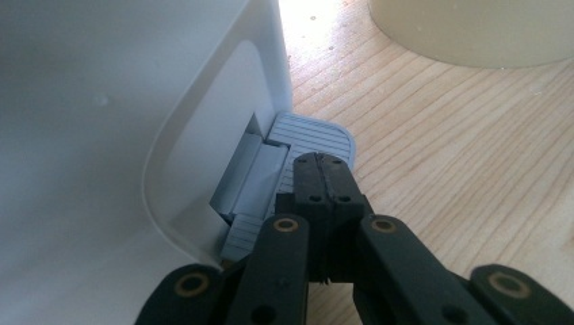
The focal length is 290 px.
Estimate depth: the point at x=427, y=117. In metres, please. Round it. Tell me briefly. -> The camera is separated from the point at x=427, y=117 by 0.14m.
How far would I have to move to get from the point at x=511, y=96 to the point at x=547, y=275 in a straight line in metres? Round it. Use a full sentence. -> Going straight from the point at x=511, y=96 to the point at x=547, y=275 covers 0.08m.
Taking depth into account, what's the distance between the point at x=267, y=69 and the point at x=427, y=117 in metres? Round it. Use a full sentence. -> The estimated distance from the point at x=427, y=117 to the point at x=267, y=69 is 0.08m.
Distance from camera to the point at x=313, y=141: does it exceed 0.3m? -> no
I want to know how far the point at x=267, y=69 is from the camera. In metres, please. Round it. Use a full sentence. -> Looking through the camera, the point at x=267, y=69 is about 0.11m away.
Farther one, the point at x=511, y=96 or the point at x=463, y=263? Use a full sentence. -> Between the point at x=463, y=263 and the point at x=511, y=96, the one that lies farther from the camera is the point at x=511, y=96.
